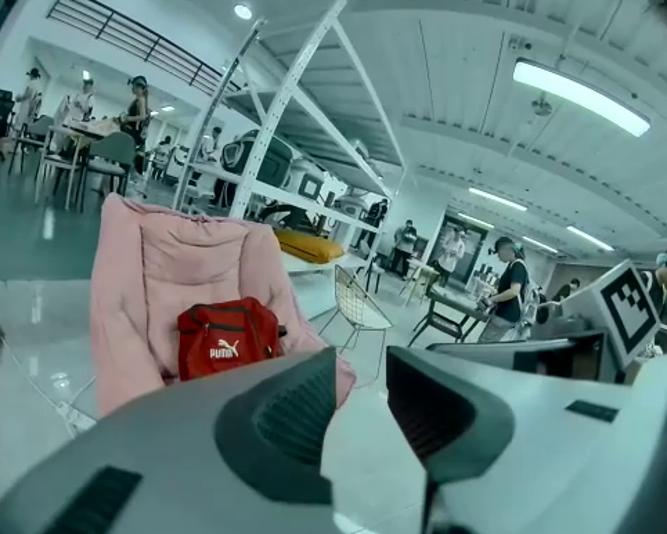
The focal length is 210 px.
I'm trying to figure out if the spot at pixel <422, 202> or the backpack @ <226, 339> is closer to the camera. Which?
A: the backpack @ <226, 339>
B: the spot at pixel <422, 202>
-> A
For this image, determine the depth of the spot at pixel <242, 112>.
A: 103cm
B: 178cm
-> A
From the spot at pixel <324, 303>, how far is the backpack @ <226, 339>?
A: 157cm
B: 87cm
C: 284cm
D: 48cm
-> A
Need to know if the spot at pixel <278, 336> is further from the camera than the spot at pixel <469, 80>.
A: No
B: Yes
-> A
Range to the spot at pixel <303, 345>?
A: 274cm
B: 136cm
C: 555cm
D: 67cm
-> D
